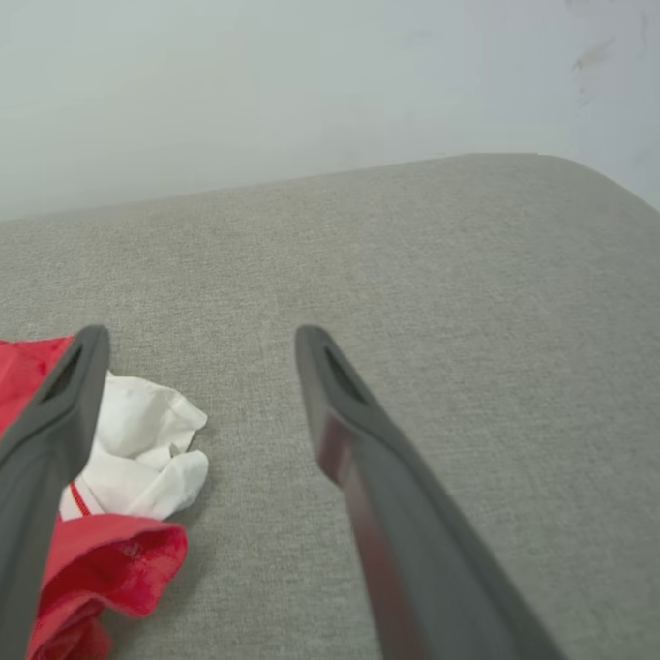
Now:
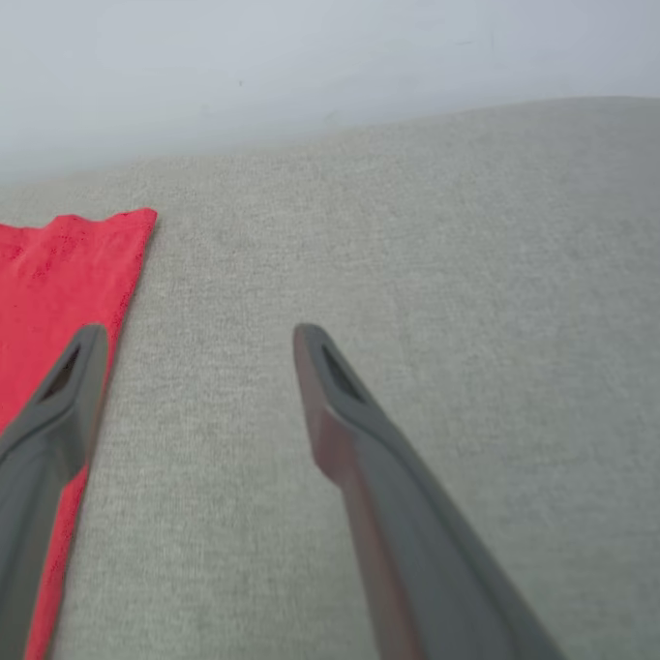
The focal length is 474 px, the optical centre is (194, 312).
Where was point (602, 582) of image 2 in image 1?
[494, 398]
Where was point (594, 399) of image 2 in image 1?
[481, 302]
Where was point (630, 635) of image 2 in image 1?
[517, 426]
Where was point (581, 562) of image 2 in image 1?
[478, 388]
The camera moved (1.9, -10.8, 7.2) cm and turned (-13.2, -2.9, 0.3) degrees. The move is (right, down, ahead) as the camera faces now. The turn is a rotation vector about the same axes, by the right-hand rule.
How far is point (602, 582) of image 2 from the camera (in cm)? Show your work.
Same point in image 1: (494, 398)
Lens distortion: too large to triangulate
Estimated depth ~ 16.0 cm
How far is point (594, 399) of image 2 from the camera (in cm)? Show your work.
Same point in image 1: (481, 302)
Lens distortion: too large to triangulate
Estimated depth ~ 19.4 cm
